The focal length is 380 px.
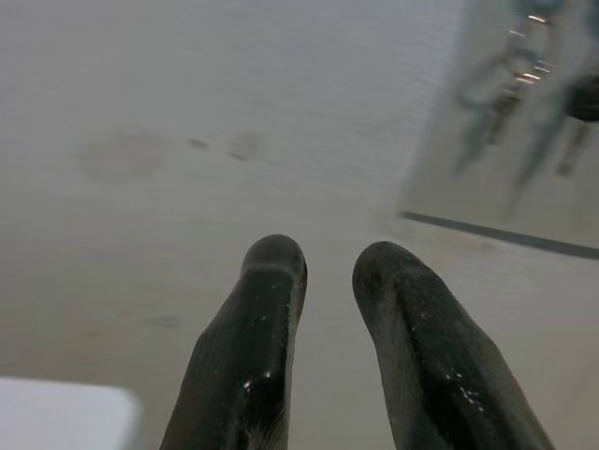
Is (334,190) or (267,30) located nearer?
(267,30)

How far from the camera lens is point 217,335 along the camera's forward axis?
0.205 feet

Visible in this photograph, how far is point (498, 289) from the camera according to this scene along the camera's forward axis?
0.374 meters

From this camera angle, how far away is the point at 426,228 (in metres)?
0.345

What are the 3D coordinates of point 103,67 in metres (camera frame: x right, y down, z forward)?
(-0.153, -0.121, 0.289)

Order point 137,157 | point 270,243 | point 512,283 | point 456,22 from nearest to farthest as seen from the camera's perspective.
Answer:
point 270,243 → point 456,22 → point 137,157 → point 512,283

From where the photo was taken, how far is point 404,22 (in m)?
0.278

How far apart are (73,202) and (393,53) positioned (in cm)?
29.5

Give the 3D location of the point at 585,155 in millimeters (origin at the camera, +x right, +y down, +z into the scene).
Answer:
(232, -58, 313)

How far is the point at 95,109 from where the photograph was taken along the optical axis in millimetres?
302

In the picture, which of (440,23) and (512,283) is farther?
(512,283)

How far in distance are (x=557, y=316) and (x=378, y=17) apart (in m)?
0.339

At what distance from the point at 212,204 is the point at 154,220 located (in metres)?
0.056

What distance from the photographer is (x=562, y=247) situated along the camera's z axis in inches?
13.89

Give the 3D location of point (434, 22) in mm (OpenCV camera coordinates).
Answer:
(96, -149, 278)

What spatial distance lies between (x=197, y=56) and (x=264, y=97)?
0.058 m

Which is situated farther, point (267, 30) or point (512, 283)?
point (512, 283)

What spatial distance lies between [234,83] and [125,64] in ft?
0.272

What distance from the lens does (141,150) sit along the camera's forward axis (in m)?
0.315

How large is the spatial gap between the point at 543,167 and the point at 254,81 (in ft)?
0.813

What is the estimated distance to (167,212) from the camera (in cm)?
33.8

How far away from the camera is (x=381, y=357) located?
0.084 metres

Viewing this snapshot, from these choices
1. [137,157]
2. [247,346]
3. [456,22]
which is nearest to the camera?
[247,346]
